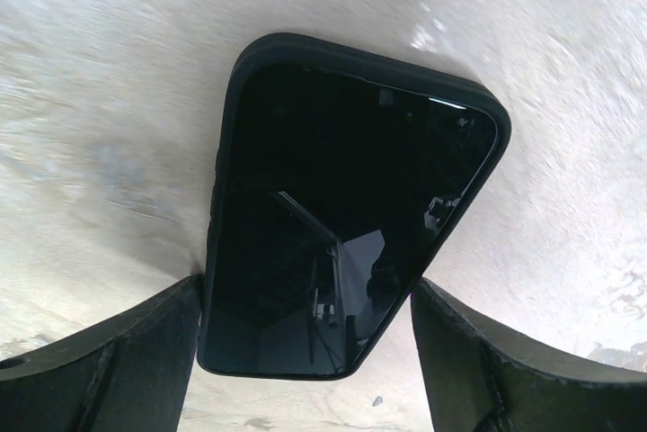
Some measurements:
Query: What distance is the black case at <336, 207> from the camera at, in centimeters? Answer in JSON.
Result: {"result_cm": 11.8}
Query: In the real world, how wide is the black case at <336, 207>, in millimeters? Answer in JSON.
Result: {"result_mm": 78}
